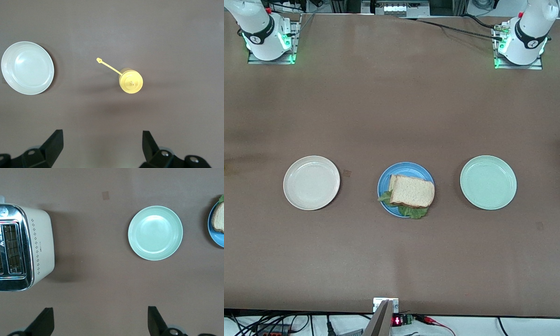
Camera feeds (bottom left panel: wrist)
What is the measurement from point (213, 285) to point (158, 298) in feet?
0.732

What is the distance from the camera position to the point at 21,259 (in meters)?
0.446

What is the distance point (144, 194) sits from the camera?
0.579 meters

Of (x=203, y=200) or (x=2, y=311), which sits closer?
(x=203, y=200)

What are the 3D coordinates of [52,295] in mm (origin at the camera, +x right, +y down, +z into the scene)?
(-245, 182, 658)

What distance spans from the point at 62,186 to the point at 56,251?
0.804ft

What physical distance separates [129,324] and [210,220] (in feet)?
1.700

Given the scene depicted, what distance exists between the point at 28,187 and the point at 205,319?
0.873 meters

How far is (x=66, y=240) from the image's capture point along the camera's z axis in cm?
61.5

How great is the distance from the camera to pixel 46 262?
53.9cm

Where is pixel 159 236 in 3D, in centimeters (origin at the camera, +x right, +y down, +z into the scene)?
(18.0, -5.9, 59.9)

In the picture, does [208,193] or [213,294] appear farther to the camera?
[213,294]

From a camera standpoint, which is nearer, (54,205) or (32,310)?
(54,205)

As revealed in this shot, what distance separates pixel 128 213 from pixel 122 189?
3.49 inches

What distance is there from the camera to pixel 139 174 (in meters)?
0.567

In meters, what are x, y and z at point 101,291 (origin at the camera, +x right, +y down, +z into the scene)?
(-0.043, 0.160, 0.649)

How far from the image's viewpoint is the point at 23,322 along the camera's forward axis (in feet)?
2.244

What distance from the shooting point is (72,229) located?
60.7 centimetres

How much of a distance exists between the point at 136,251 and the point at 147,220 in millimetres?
122

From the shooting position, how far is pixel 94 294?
652 mm

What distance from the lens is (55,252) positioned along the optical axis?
624 mm
